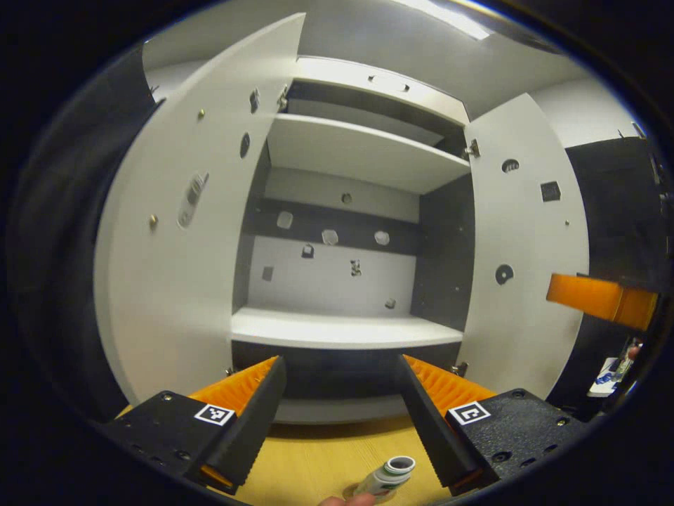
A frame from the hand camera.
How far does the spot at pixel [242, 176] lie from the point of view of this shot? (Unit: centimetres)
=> 27.7
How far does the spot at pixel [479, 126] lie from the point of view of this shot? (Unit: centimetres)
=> 38.8
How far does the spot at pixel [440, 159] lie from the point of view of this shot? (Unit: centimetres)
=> 43.7
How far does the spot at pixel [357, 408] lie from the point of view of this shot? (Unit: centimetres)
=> 36.2
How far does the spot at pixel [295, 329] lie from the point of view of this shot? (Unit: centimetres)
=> 38.9
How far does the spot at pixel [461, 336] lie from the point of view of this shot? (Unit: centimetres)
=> 39.5
